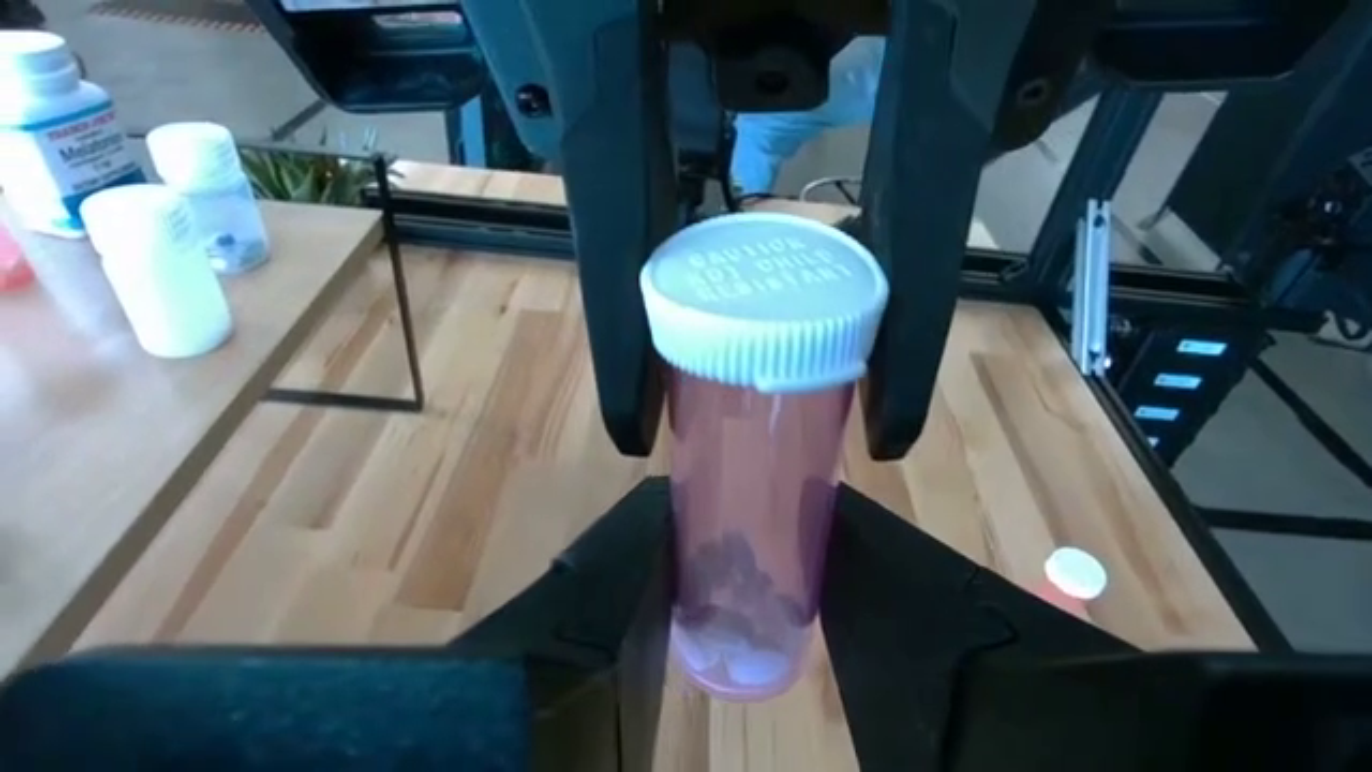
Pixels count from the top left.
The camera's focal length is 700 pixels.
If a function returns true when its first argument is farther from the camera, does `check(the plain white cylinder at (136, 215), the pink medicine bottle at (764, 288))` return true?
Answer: Yes
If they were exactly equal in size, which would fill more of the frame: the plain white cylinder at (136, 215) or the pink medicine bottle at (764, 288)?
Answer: The pink medicine bottle
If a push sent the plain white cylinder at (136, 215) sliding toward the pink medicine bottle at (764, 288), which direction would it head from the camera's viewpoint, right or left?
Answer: Right
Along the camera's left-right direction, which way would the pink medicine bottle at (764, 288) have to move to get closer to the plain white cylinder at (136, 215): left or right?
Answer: Left
